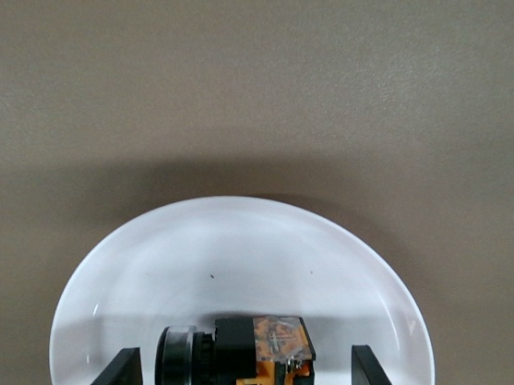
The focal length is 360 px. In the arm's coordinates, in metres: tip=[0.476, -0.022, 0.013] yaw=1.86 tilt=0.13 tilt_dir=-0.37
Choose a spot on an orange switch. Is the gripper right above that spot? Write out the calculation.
Orange switch: pixel (235, 366)
Where the gripper would land: (246, 353)
Gap right in the image ≈ -0.002 m
Gap up in the image ≈ 0.003 m
Image right, in the arm's axes = (cos(yaw), sin(yaw)) = (cos(1.86), sin(1.86)) = (-0.285, 0.958)
Image up, in the arm's axes = (-sin(yaw), cos(yaw)) = (-0.958, -0.285)
Move = gap right · image right + gap up · image up = -0.002 · (-0.285, 0.958) + 0.003 · (-0.958, -0.285) = (-0.002, -0.003) m
New position = tip + move = (0.476, -0.022) + (-0.002, -0.003) = (0.474, -0.025) m
Length of the move = √((-0.002)² + (-0.003)²) = 0.004 m
Lined up (within 0.02 m)? 0.004 < 0.02, so yes
